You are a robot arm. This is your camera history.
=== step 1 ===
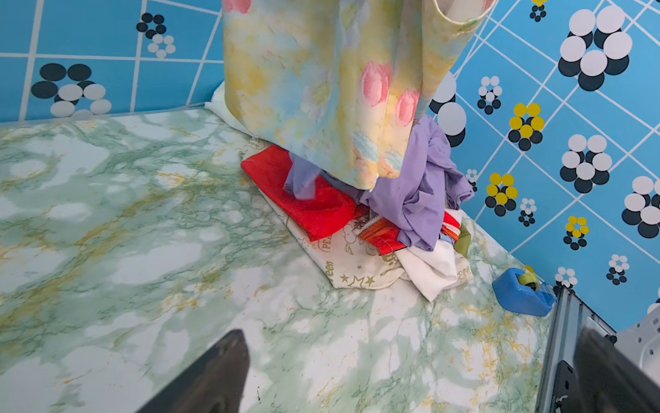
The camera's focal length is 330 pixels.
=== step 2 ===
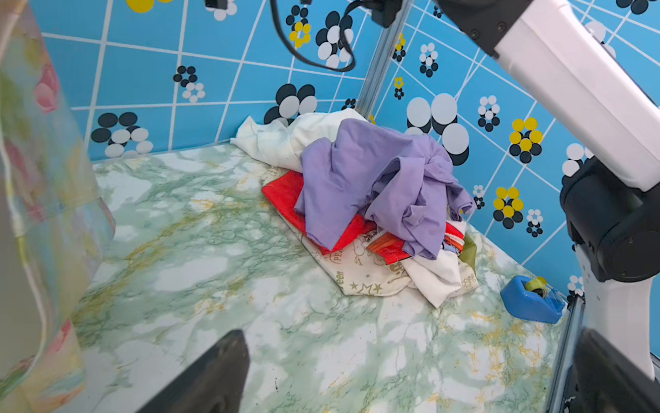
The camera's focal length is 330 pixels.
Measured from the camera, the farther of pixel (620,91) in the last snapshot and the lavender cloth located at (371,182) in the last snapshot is the lavender cloth located at (371,182) in the last snapshot.
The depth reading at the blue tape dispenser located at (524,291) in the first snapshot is 57.0 centimeters.
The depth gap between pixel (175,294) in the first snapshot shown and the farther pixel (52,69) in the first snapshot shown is 9.0 centimeters.
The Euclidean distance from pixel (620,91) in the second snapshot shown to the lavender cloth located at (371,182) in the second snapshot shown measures 44.4 centimeters.
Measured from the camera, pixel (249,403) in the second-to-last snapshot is 38.2 centimeters away.
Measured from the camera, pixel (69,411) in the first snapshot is 34.5 centimeters away.
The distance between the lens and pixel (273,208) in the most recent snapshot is 64.2 centimeters.
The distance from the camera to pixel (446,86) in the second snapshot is 79.8 centimeters.
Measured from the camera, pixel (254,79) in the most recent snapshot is 73.2 centimeters away.
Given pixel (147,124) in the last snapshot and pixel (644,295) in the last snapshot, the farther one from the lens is pixel (147,124) in the last snapshot.
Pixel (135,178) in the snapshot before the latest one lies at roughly 50.9 centimeters from the camera.
